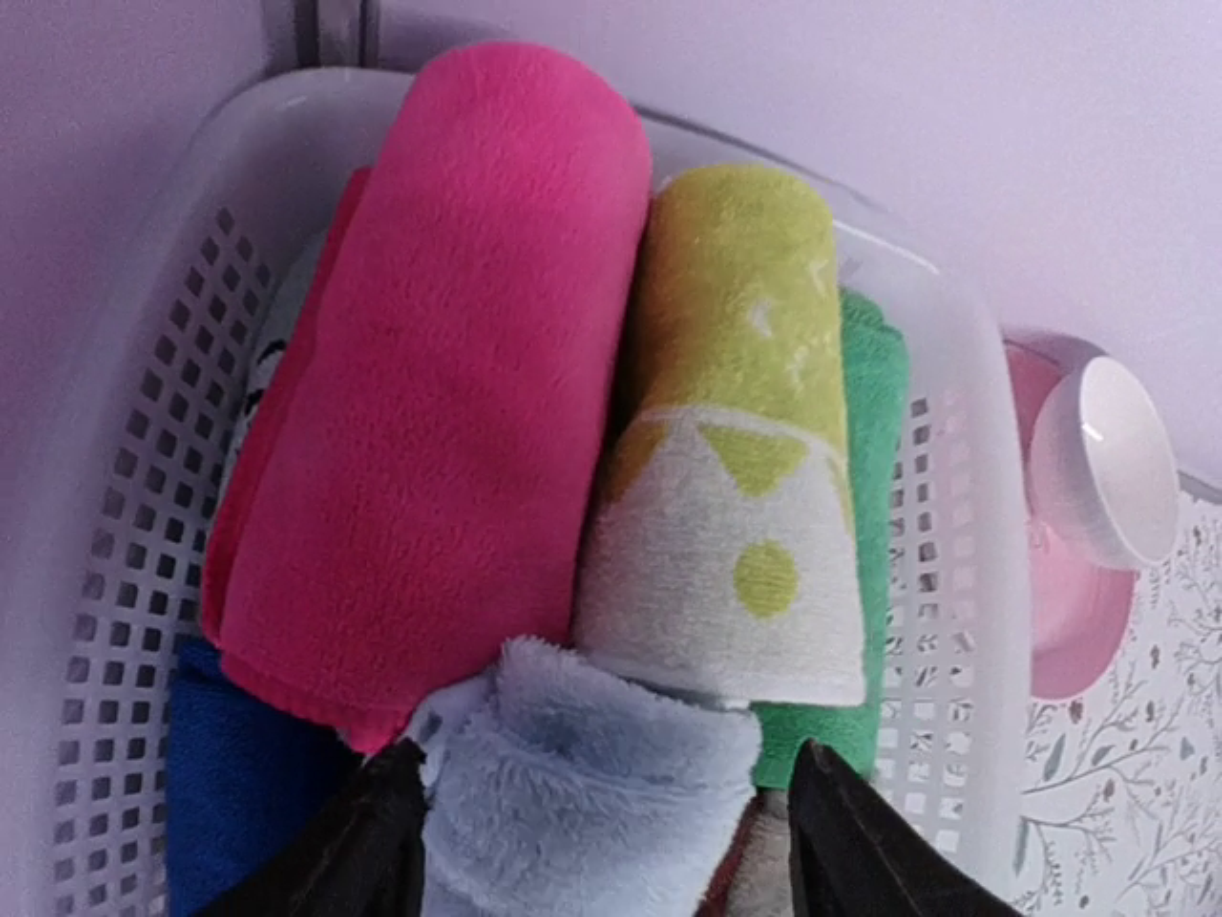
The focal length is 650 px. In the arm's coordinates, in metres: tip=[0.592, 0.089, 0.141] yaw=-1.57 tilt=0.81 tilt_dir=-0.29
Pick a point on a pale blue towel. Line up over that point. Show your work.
Pale blue towel: at (583, 793)
Where the gripper would land: (594, 771)
Error right in the picture ≈ -0.002 m
Error up in the picture ≈ -0.003 m
Picture right, in the arm's axes = (cos(yaw), sin(yaw)) = (cos(-1.57), sin(-1.57)) = (0.001, -1.000)
Picture up, in the arm's axes = (-sin(yaw), cos(yaw)) = (1.000, 0.001)
Move = error right × picture right + error up × picture up = -0.002 × (0.001, -1.000) + (-0.003) × (1.000, 0.001) = (-0.003, 0.002) m
New position = tip + move = (0.592, 0.089) + (-0.003, 0.002) = (0.589, 0.091) m
Length of the move = √((-0.003)² + 0.002²) = 0.004 m
Already lined up (within 0.02 m)? 0.004 < 0.02, so yes
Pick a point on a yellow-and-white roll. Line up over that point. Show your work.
Yellow-and-white roll: at (736, 440)
Where the gripper would land: (594, 771)
Error right in the picture ≈ 0.031 m
Error up in the picture ≈ 0.064 m
Picture right, in the arm's axes = (cos(yaw), sin(yaw)) = (cos(-1.57), sin(-1.57)) = (0.001, -1.000)
Picture up, in the arm's axes = (-sin(yaw), cos(yaw)) = (1.000, 0.001)
Move = error right × picture right + error up × picture up = 0.031 × (0.001, -1.000) + 0.064 × (1.000, 0.001) = (0.064, -0.031) m
New position = tip + move = (0.592, 0.089) + (0.064, -0.031) = (0.656, 0.058) m
Length of the move = √(0.064² + (-0.031)²) = 0.071 m
Already lined up (within 0.02 m)? 0.071 ≥ 0.02, so no
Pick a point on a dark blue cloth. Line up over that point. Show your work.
Dark blue cloth: at (230, 803)
Where the gripper would land: (594, 771)
Error right in the picture ≈ -0.079 m
Error up in the picture ≈ -0.024 m
Picture right, in the arm's axes = (cos(yaw), sin(yaw)) = (cos(-1.57), sin(-1.57)) = (0.001, -1.000)
Picture up, in the arm's axes = (-sin(yaw), cos(yaw)) = (1.000, 0.001)
Move = error right × picture right + error up × picture up = -0.079 × (0.001, -1.000) + (-0.024) × (1.000, 0.001) = (-0.024, 0.079) m
New position = tip + move = (0.592, 0.089) + (-0.024, 0.079) = (0.568, 0.168) m
Length of the move = √((-0.024)² + 0.079²) = 0.083 m
Already lined up (within 0.02 m)? 0.083 ≥ 0.02, so no
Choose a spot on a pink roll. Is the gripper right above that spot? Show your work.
Pink roll: at (459, 363)
Where the gripper would land: (594, 771)
Error right in the picture ≈ -0.026 m
Error up in the picture ≈ 0.072 m
Picture right, in the arm's axes = (cos(yaw), sin(yaw)) = (cos(-1.57), sin(-1.57)) = (0.001, -1.000)
Picture up, in the arm's axes = (-sin(yaw), cos(yaw)) = (1.000, 0.001)
Move = error right × picture right + error up × picture up = -0.026 × (0.001, -1.000) + 0.072 × (1.000, 0.001) = (0.072, 0.026) m
New position = tip + move = (0.592, 0.089) + (0.072, 0.026) = (0.664, 0.115) m
Length of the move = √(0.072² + 0.026²) = 0.077 m
Lined up (within 0.02 m)? 0.077 ≥ 0.02, so no
